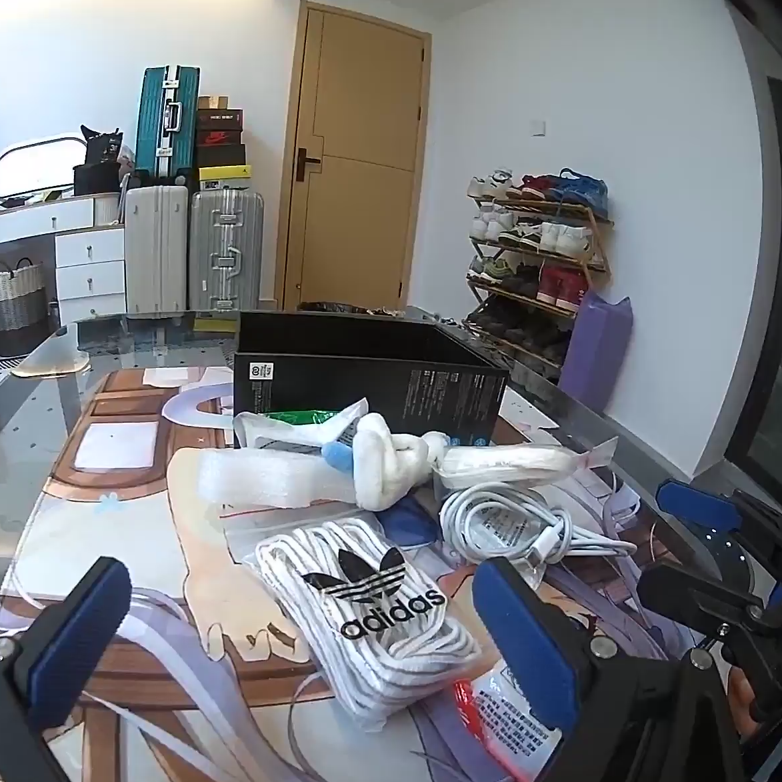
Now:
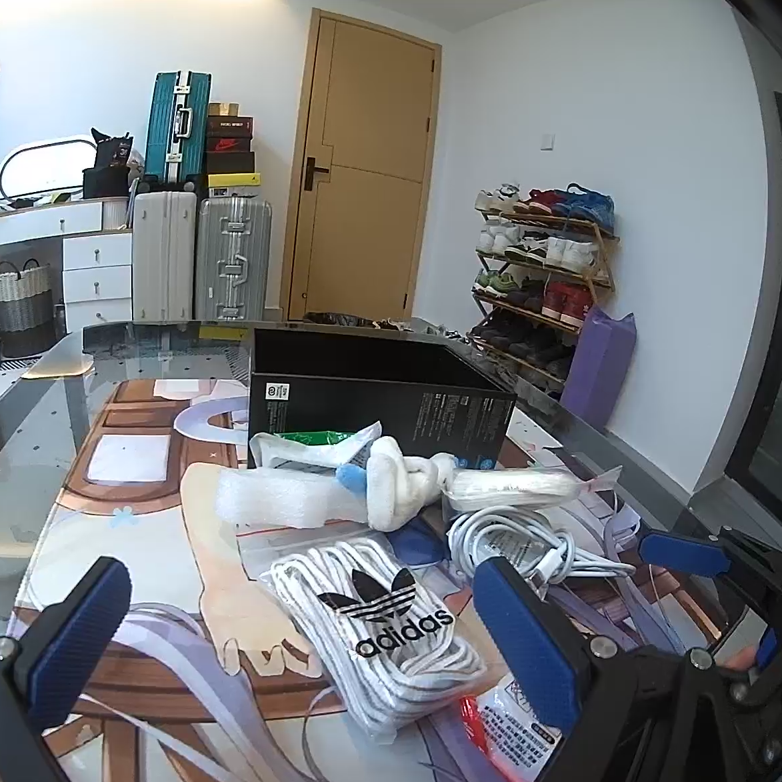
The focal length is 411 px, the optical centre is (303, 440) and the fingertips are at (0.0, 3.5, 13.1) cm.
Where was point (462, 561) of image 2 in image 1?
[454, 541]
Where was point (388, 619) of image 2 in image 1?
[376, 599]
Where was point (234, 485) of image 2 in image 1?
[215, 465]
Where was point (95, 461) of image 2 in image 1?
[82, 449]
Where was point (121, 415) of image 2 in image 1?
[109, 403]
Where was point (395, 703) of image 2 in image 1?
[382, 688]
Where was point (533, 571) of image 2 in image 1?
[529, 549]
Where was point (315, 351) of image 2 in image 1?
[300, 330]
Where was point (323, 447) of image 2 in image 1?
[309, 426]
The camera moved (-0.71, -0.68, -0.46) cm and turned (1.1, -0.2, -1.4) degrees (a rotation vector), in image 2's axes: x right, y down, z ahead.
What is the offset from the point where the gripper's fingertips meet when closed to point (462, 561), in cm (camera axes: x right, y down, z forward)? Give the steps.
Match in image 1: (454, 541)
Lens distortion: too large to triangulate
Depth by eye: about 18.0 cm
Right of the camera: about 7.6 cm
Down from the camera: about 5.8 cm
Offset = (right, down, depth) - fingertips = (7.6, 5.8, 18.0) - (0.0, 3.5, 13.1) = (7.6, 2.3, 4.9) cm
Between the fingers? no
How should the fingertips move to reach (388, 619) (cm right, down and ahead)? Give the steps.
Match in image 1: (376, 599)
Lens distortion: too large to triangulate
Depth by eye: about 14.6 cm
Right of the camera: about 3.3 cm
Down from the camera: about 6.9 cm
Offset = (right, down, depth) - fingertips = (3.3, 6.9, 14.6) - (0.0, 3.5, 13.1) = (3.3, 3.4, 1.5) cm
Between the fingers? no
